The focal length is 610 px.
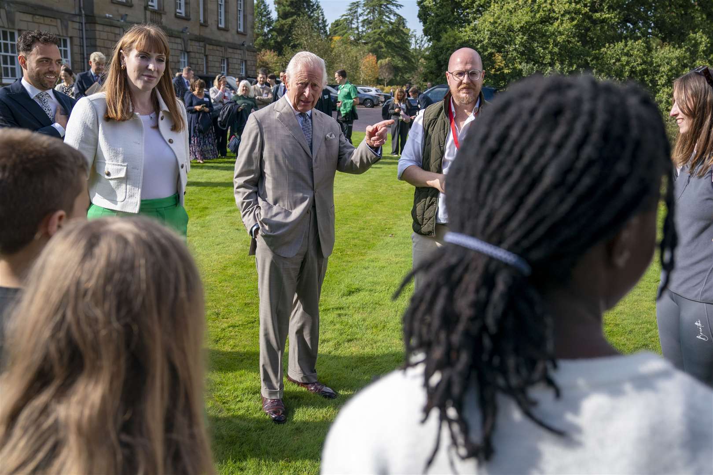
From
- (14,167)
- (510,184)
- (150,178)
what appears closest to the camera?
(510,184)

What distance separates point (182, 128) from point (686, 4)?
951 inches

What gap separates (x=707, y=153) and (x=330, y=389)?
2.85 m

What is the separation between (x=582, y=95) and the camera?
1067 millimetres

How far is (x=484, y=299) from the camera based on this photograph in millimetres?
1068

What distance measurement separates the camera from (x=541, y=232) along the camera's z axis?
1.04 metres

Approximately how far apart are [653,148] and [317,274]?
343 cm

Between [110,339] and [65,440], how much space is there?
0.24m

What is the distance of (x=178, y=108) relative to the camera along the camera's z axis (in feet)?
13.3

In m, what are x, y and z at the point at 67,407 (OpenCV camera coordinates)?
(-0.60, 0.35, 1.27)

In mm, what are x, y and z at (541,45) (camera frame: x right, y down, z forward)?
(6039, -6283, 19875)

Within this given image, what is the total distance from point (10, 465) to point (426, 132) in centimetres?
365

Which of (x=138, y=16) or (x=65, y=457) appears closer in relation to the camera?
(x=65, y=457)

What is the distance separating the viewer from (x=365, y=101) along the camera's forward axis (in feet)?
146

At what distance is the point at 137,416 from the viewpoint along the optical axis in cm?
131

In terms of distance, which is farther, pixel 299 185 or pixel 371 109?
pixel 371 109

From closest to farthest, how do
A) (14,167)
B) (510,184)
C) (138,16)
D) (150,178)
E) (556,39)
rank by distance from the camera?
(510,184) < (14,167) < (150,178) < (556,39) < (138,16)

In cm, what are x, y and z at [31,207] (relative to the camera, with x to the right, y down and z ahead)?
(-103, -10, 193)

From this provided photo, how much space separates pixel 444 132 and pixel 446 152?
0.14m

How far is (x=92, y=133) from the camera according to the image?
3660 millimetres

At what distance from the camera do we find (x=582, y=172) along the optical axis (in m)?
1.03

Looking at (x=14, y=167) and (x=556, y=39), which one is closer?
(x=14, y=167)

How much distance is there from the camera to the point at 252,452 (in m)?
3.74
